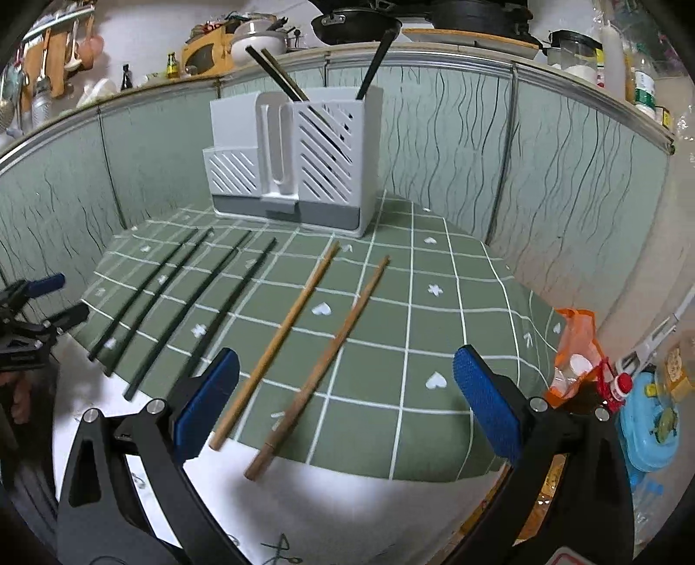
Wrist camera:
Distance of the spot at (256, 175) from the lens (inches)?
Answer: 12.4
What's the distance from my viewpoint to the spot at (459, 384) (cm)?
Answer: 10.5
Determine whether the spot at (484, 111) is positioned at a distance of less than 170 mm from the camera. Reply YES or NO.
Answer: NO.
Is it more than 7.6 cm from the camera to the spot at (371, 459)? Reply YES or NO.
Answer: YES.
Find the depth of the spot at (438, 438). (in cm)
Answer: 13.6
